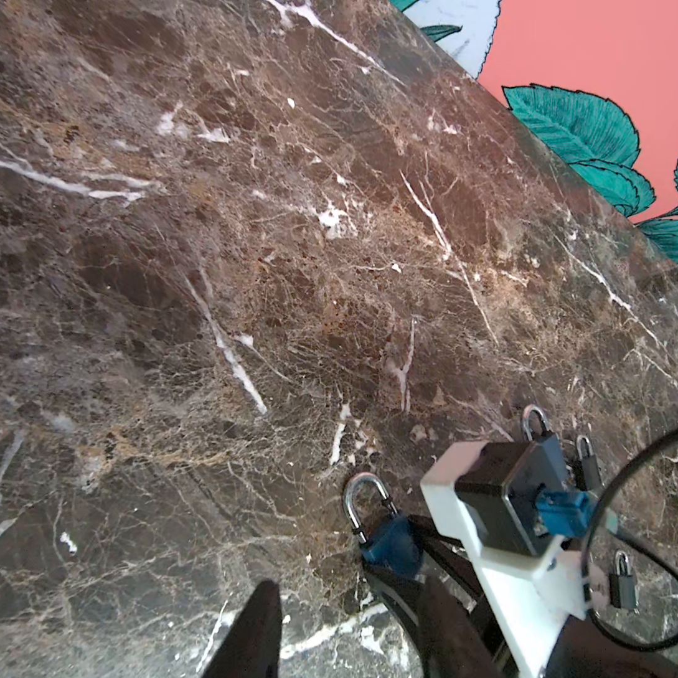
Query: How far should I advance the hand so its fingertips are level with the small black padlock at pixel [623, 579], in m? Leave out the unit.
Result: 0.214
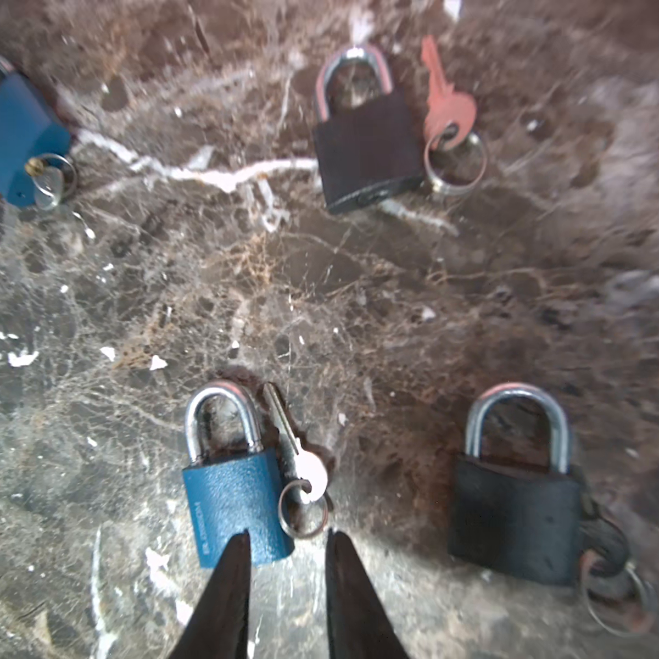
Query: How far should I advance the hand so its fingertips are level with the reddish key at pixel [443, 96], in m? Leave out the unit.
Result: 0.079
